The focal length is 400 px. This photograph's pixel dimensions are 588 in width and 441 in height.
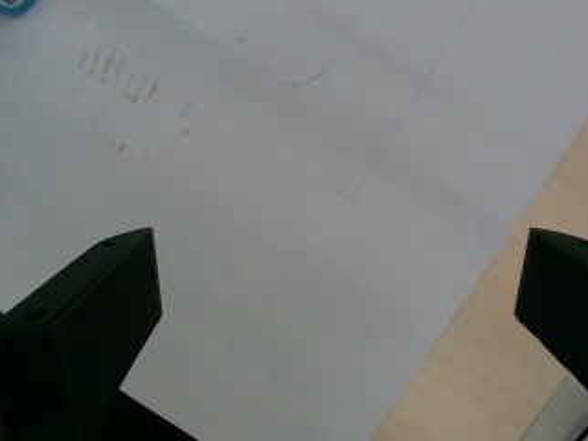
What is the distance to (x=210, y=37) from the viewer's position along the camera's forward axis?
351 mm

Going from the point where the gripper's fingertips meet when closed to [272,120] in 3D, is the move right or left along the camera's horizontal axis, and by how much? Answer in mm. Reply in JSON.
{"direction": "left", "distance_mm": 29}

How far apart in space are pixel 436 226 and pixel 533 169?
0.10 meters

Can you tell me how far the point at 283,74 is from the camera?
34.8 centimetres

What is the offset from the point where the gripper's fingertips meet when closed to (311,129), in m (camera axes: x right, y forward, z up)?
(0.005, 0.236, 0.086)

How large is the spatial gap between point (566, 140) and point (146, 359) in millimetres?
418

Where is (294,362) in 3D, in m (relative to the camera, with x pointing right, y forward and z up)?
(0.001, 0.358, -0.128)

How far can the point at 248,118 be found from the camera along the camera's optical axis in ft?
1.16

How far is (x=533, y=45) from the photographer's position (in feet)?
1.10

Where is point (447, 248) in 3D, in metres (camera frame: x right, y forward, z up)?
(0.133, 0.345, -0.025)

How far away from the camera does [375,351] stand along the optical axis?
1.158 ft

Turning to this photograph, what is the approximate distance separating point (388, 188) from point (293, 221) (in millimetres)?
88

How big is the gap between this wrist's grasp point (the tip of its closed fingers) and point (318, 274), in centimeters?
24.5

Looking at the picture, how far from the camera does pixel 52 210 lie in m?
0.37

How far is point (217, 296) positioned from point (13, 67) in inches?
11.09

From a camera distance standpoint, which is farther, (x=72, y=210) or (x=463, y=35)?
(x=72, y=210)

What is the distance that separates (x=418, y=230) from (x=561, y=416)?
20.9 centimetres

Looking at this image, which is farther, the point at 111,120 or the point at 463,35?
the point at 111,120

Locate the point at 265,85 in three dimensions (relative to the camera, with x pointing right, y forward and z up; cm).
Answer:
(-2.5, 35.0, 11.8)

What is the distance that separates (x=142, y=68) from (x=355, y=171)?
0.692 ft

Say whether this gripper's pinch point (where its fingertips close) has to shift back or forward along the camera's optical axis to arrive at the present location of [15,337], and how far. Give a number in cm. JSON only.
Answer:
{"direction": "back", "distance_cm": 5.5}

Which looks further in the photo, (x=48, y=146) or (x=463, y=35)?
(x=48, y=146)

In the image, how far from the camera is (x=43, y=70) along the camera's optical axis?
1.196 feet

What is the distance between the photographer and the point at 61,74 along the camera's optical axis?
1.191 feet

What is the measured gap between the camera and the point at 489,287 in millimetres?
346
